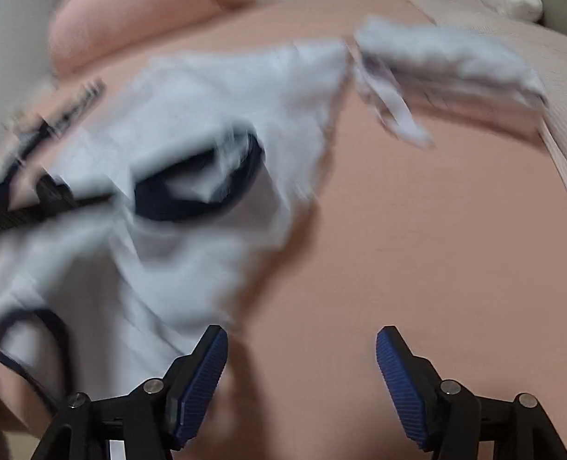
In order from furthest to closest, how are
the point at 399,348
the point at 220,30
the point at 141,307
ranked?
the point at 220,30 → the point at 141,307 → the point at 399,348

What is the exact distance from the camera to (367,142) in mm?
230

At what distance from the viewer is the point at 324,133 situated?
0.24 meters

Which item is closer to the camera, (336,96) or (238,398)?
(238,398)

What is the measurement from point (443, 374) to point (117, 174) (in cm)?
32.9

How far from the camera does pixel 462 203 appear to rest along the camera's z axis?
0.18 metres

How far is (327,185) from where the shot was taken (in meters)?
0.21

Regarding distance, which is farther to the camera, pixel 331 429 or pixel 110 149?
pixel 110 149

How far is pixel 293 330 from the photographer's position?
0.15 m

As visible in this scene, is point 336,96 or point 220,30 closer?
point 336,96

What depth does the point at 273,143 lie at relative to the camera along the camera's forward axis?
20.6 cm

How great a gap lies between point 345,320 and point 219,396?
0.08 meters

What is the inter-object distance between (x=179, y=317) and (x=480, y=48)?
1.178 feet

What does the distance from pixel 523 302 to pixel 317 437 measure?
0.484 ft

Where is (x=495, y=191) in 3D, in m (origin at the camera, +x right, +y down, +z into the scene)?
(0.168, -0.036, 0.181)

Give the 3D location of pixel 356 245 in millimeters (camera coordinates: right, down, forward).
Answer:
(45, 9, 174)

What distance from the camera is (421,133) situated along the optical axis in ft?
0.74

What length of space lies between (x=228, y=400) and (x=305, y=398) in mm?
41

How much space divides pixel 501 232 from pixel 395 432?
6.00 inches

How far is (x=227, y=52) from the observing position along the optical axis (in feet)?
1.54

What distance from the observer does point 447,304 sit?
14.0cm

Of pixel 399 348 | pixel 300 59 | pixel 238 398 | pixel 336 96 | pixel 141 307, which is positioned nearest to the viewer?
pixel 399 348

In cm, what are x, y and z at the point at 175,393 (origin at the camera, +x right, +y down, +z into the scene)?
(-3.3, 4.8, 7.1)
